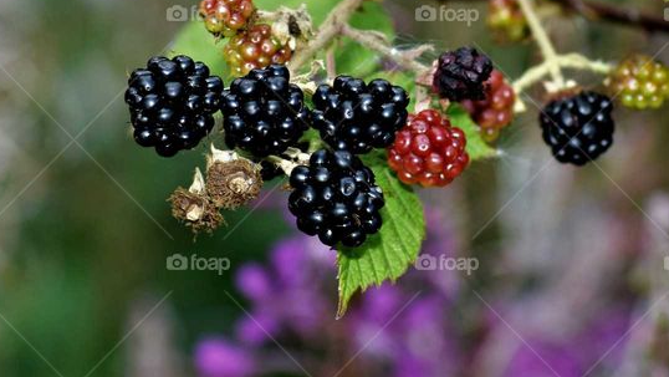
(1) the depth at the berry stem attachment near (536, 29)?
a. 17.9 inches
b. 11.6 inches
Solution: b. 11.6 inches
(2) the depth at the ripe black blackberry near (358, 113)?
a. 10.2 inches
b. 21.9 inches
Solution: a. 10.2 inches
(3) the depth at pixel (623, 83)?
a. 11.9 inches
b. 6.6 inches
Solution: a. 11.9 inches
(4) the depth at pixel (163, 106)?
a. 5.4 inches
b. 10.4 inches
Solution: b. 10.4 inches
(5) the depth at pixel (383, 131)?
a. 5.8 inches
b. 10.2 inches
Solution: b. 10.2 inches
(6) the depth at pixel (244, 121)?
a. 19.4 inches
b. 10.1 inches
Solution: b. 10.1 inches
